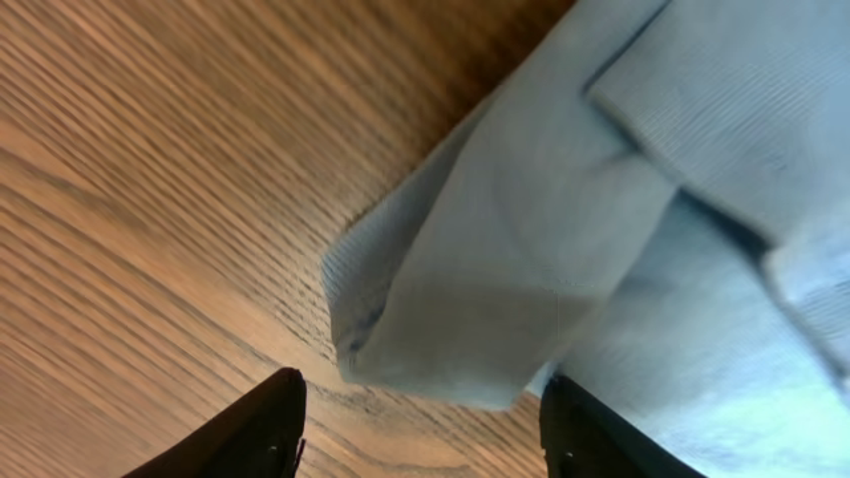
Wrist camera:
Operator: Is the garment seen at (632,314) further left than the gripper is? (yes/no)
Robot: No
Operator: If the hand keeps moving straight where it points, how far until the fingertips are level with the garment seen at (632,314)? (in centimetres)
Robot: 1.0cm more.
